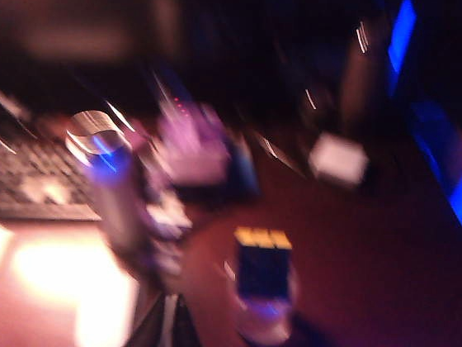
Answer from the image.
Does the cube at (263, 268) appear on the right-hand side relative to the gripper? yes
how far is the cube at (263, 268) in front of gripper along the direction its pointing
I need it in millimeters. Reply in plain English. The cube at (263, 268): 225 millimetres.
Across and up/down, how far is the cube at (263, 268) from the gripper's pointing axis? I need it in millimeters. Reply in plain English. Go 68 millimetres to the right and 225 millimetres down.
